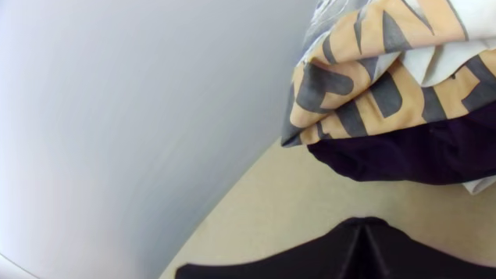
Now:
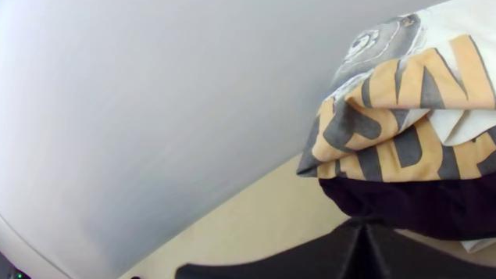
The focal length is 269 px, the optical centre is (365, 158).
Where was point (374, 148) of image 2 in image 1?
[352, 103]
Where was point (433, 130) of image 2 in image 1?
[408, 74]
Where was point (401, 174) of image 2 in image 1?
[386, 124]
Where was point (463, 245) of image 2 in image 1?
[465, 186]
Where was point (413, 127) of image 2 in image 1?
[388, 74]
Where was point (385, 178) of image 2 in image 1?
[370, 131]
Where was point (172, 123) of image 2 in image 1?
[164, 127]
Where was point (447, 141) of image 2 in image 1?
[425, 81]
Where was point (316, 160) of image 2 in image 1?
[296, 128]
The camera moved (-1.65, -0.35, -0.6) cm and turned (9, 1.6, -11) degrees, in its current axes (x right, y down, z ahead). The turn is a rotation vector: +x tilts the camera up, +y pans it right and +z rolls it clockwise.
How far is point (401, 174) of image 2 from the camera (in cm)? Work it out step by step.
In image 1: (386, 124)
Lens distortion: small
Without the rotation = (386, 124) rotated by (-9, -1.6, 11) degrees = (380, 170)
Parallax in x = 380 - 401 = -21 px
Pixels from centre = 380 - 365 = 15 px
Depth = (focal length × move right - pixels from centre × move ahead) / parallax = (269 × (-1.65) - 15 × (-0.6)) / (-21) = (-443.85 - (-9)) / (-21) = -434.85 / (-21) = 20.7 cm
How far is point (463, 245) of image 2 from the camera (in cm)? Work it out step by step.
In image 1: (465, 186)
Lens distortion: too large to triangulate
Depth ≈ 22.3 cm
